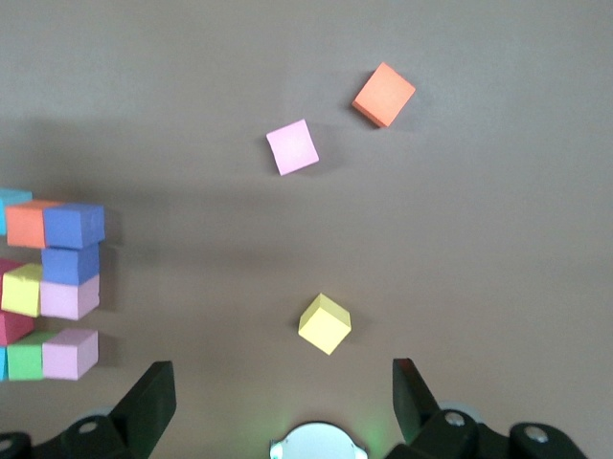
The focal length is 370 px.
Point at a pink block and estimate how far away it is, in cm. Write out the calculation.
Pixel: (290, 142)
Edges: (285, 126), (300, 168)
Apparent span = sqrt((300 - 285)**2 + (168 - 126)**2) = 45 px
True span ~ 6.1 cm
Distance from the camera = focal length * true span / apparent span = 370 * 6.1 / 45 = 50.2 cm
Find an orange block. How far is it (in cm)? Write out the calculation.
Pixel: (386, 93)
Edges: (368, 117), (400, 74)
Apparent span = sqrt((400 - 368)**2 + (117 - 74)**2) = 54 px
True span ~ 6.9 cm
Distance from the camera = focal length * true span / apparent span = 370 * 6.9 / 54 = 47.3 cm
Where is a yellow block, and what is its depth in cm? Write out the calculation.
Pixel: (324, 327)
Edges: (312, 343), (338, 305)
Apparent span = sqrt((338 - 312)**2 + (343 - 305)**2) = 46 px
True span ~ 7.6 cm
Distance from the camera = focal length * true span / apparent span = 370 * 7.6 / 46 = 61.1 cm
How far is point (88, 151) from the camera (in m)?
0.599
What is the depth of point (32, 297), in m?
0.598
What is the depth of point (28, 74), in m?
0.574
